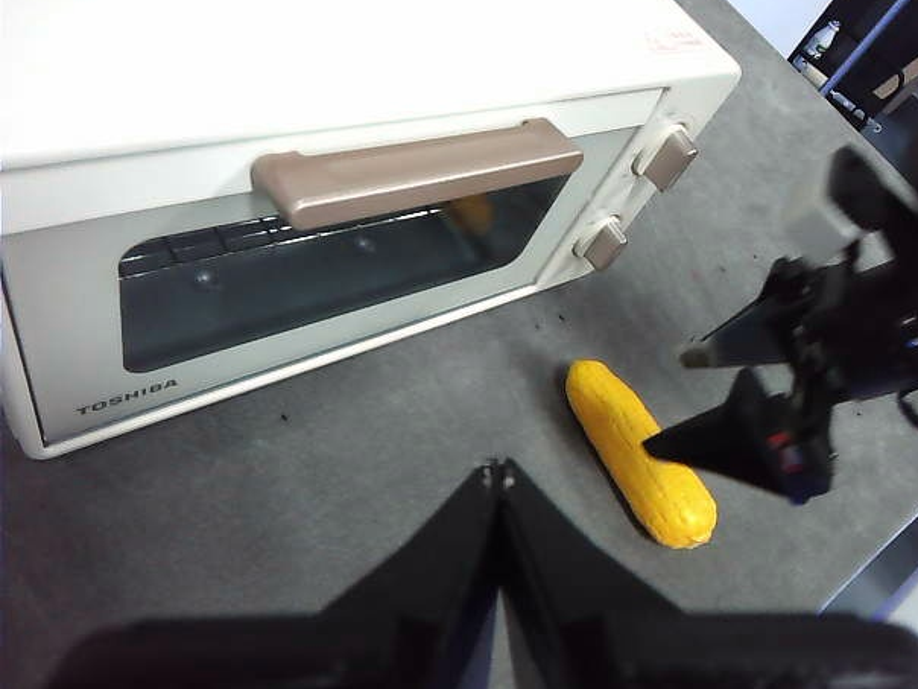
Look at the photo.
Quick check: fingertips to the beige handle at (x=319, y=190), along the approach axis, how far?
Approx. 12.1 cm.

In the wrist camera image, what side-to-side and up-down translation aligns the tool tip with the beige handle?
Shift it 5.8 cm left and 3.9 cm up.

